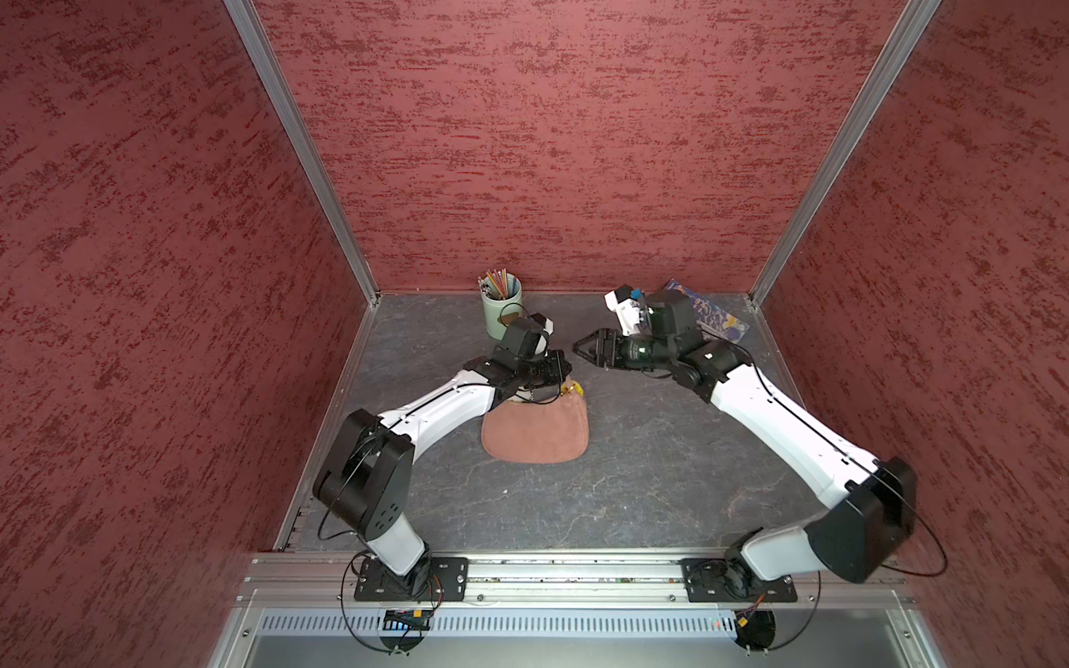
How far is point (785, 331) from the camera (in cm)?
114.8
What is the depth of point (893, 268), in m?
0.791
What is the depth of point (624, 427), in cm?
95.6
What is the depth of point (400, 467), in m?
0.452
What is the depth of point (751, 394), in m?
0.512
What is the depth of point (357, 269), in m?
1.182
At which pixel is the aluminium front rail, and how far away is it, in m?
(560, 580), 0.767 m
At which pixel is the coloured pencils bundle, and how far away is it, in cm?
(500, 284), 106.0 cm
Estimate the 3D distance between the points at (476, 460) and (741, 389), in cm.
60.1
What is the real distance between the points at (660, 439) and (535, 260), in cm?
59.6
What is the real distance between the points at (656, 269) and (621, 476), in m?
0.614
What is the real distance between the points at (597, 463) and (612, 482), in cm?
5.0
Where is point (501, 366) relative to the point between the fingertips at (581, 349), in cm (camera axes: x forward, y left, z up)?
-8.3, 14.2, -2.5
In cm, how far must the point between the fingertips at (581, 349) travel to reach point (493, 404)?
21.0
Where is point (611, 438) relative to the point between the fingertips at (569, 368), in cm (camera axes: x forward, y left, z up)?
6.7, -10.1, -17.2
